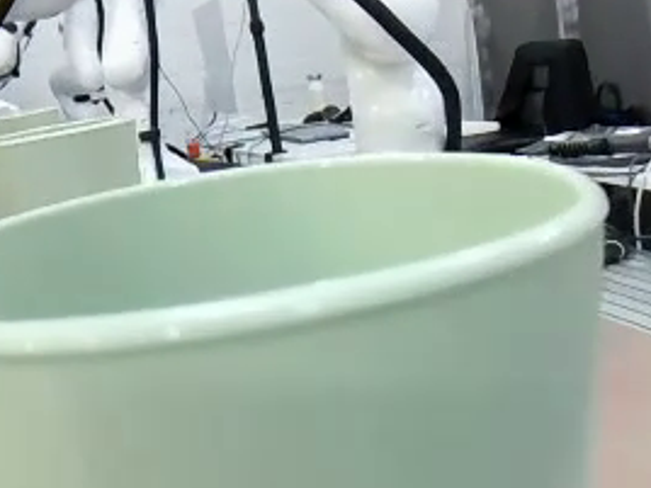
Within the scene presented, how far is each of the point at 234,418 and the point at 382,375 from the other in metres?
0.01

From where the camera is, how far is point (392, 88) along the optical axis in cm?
103.9

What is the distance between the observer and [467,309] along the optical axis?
63 mm

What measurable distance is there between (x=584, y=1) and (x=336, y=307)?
4.12 m

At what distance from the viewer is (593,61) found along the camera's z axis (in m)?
3.91

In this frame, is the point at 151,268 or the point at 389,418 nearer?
the point at 389,418

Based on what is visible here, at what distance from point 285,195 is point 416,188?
2.0cm

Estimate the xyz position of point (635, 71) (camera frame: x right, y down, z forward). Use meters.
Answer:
(1.367, -0.780, 3.688)

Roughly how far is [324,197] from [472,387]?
2.71 inches

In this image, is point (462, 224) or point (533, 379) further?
point (462, 224)

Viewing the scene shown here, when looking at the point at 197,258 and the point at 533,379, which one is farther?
the point at 197,258

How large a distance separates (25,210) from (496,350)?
1.159 feet

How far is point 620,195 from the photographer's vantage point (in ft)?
4.05

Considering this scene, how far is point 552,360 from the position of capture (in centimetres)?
7.0

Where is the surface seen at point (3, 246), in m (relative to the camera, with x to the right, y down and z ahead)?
(-0.041, 0.000, 0.107)

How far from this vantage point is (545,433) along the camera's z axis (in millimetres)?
72

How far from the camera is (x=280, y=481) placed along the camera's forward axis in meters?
0.06

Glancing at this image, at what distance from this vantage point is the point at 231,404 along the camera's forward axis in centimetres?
5.8

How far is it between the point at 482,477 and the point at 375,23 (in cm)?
95.0

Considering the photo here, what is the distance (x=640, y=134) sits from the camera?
4.441ft

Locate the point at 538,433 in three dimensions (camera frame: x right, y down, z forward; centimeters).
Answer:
(1.8, 1.5, 7.1)
